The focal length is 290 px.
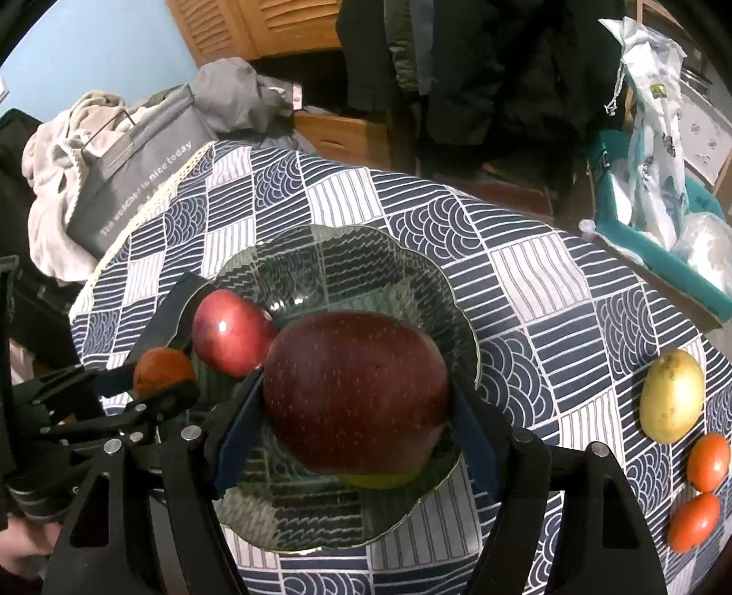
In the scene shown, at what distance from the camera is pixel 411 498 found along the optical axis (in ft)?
0.416

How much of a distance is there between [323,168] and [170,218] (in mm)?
234

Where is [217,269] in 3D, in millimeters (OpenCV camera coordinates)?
(-169, -33, 303)

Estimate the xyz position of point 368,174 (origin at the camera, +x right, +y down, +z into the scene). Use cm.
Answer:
(0.3, -13.1, 29.5)

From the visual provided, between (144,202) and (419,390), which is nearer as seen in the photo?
(419,390)

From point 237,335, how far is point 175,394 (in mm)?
66

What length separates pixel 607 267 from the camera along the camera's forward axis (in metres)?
0.199

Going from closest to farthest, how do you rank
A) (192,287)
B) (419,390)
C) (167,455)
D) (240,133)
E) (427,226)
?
1. (167,455)
2. (419,390)
3. (427,226)
4. (192,287)
5. (240,133)

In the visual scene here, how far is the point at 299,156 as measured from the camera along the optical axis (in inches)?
12.72

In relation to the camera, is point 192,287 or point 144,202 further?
point 144,202

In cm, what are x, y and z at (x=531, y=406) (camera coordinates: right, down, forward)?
(11.2, 7.2, 16.5)

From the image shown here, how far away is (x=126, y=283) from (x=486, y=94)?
23.16 inches

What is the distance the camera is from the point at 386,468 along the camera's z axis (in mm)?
93

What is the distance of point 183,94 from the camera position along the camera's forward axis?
0.346m

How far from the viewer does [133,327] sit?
0.279m

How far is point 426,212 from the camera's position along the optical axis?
0.877 ft

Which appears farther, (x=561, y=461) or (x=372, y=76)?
(x=372, y=76)

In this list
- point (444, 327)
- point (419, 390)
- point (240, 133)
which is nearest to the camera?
point (419, 390)

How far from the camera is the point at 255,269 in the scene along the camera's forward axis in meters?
0.289

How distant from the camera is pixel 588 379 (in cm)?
16.8

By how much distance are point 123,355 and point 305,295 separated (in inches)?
9.65

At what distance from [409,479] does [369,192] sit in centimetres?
25.7

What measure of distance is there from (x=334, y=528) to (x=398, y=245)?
0.222 metres
